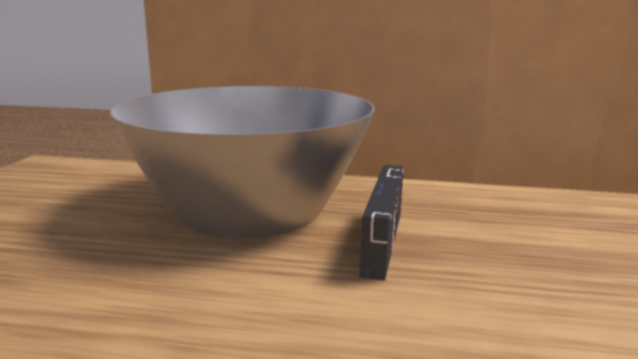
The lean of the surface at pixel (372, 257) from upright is 0°.
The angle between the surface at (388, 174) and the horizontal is 0°.
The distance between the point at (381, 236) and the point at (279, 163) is 8.9 cm.
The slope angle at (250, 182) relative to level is 65°.
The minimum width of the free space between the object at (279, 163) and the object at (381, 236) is 2.6 cm.
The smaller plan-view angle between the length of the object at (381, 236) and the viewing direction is 13°.
